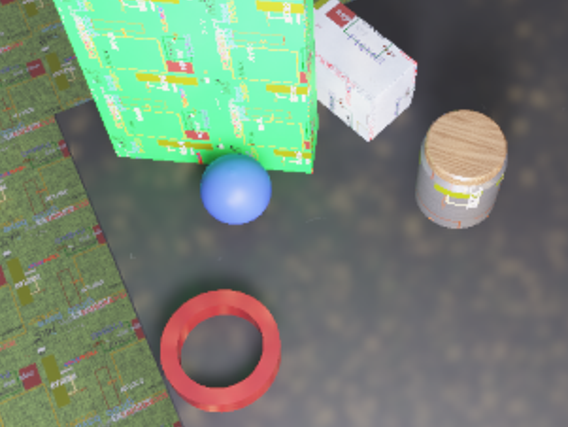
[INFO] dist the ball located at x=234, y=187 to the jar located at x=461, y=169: 0.206 metres.
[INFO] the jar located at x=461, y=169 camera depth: 0.841 metres.
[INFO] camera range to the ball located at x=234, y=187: 0.885 metres.
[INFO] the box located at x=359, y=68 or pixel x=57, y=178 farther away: Pixel x=57, y=178.
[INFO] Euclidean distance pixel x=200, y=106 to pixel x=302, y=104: 0.094 metres.
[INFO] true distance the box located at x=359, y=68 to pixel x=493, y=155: 0.164 metres.
